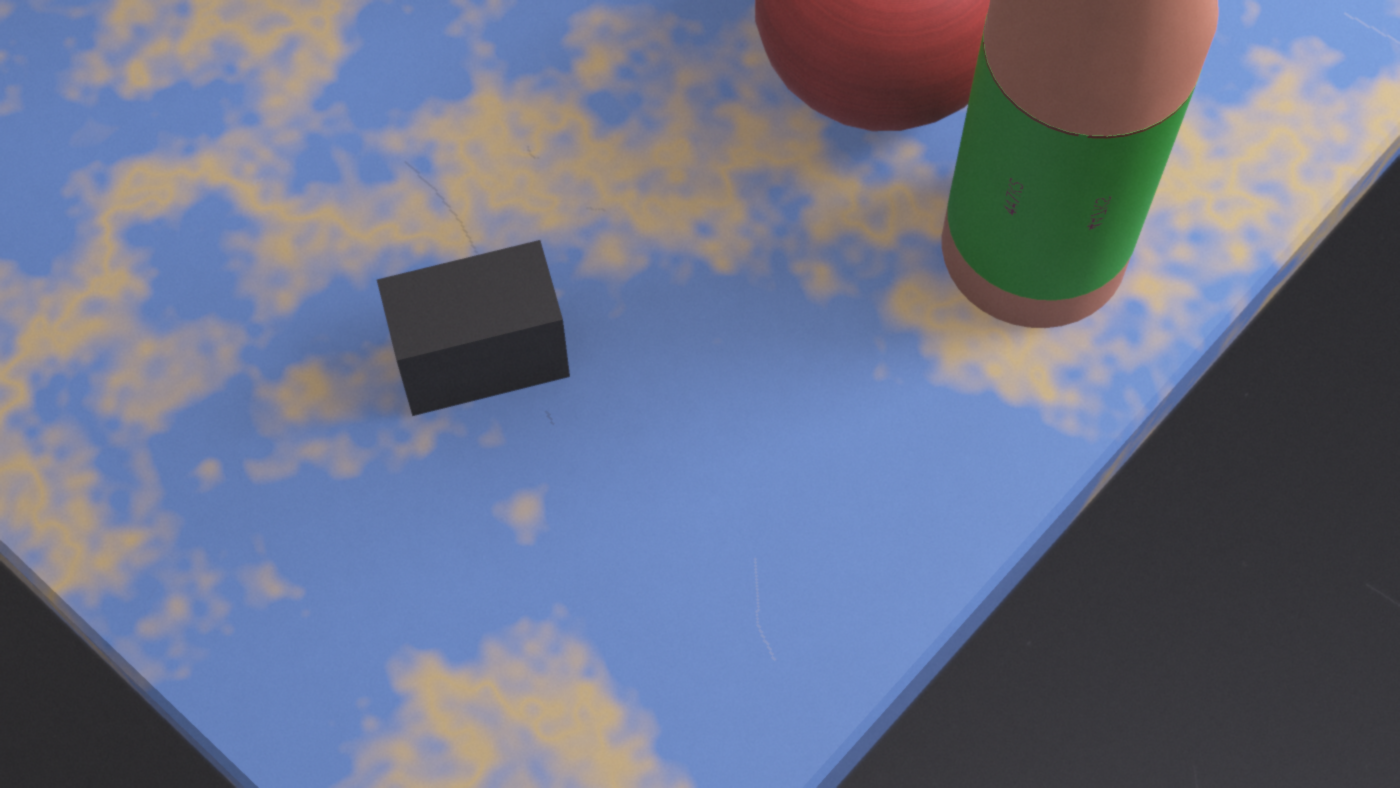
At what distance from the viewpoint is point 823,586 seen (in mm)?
507

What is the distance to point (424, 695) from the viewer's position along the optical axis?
0.496m

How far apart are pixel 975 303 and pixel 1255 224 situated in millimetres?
76

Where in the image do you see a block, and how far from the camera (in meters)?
(475, 327), 0.501 meters

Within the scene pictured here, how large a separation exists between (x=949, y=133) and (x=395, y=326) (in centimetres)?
15.6

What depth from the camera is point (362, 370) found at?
0.531m

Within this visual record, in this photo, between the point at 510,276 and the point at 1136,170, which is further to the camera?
the point at 510,276

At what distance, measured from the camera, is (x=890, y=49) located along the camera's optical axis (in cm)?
51.3

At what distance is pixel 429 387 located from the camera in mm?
514

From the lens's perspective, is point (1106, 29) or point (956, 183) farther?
point (956, 183)

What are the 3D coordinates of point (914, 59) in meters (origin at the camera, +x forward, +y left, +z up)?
(0.514, -0.051, 0.080)

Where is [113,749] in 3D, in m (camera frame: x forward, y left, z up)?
(1.449, 0.393, -0.238)

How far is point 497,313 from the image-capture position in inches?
19.80

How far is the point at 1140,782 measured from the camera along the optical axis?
1441 mm

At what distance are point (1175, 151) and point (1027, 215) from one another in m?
0.086

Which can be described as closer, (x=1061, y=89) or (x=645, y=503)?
(x=1061, y=89)

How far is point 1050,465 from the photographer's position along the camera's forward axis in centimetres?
52.0

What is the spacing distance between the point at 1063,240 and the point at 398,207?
0.170 meters
